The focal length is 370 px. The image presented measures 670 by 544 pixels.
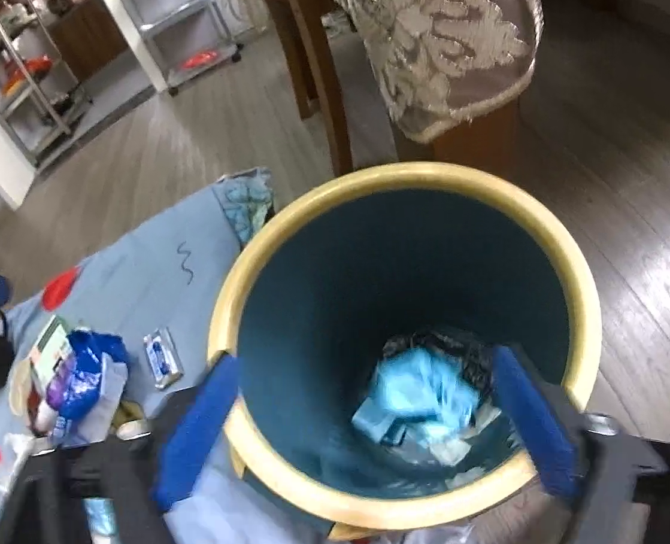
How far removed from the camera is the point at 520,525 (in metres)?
0.312

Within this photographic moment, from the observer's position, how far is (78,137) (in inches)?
64.74

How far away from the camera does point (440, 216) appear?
0.298m

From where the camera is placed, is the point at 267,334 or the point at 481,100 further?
the point at 267,334

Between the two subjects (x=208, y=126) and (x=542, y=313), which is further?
(x=208, y=126)

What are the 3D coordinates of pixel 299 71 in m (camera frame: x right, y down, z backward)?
(-0.094, -0.475, -0.784)

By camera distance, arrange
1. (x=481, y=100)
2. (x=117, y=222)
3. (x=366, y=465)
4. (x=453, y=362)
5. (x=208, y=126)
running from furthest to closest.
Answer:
1. (x=208, y=126)
2. (x=117, y=222)
3. (x=453, y=362)
4. (x=366, y=465)
5. (x=481, y=100)

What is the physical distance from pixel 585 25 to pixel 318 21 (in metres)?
1.051

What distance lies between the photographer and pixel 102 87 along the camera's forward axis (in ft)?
7.172

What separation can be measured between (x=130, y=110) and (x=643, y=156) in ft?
6.458

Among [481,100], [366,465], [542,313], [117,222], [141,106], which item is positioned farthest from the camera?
[141,106]

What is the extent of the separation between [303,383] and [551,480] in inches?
11.81

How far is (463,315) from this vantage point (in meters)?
0.396

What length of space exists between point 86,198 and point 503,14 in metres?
1.396

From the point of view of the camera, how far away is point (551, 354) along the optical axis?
8.49 inches

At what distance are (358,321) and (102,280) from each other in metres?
0.320

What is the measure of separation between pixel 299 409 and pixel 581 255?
259mm

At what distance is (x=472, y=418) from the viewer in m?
0.367

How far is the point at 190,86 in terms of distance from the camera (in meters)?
1.331

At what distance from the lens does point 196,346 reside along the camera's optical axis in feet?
0.964

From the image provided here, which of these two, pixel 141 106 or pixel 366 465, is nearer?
pixel 366 465

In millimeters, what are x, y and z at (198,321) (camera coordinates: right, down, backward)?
(-120, 43, -306)

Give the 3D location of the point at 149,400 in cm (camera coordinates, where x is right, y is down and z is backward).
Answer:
(-16.0, 11.1, -27.4)
